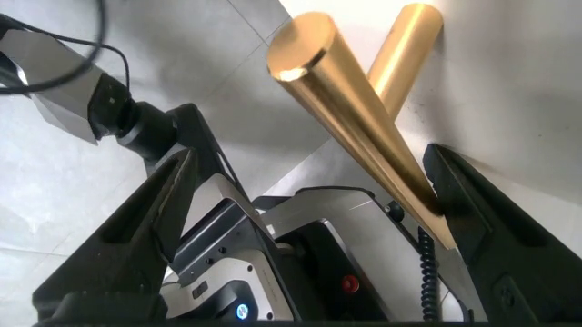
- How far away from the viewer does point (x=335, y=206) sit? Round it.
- 23 inches
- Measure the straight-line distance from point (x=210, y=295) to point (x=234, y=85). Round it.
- 20 inches
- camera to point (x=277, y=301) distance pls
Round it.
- 13 inches
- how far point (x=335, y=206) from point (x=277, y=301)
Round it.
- 11 inches
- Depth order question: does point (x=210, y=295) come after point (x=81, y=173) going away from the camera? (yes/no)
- no
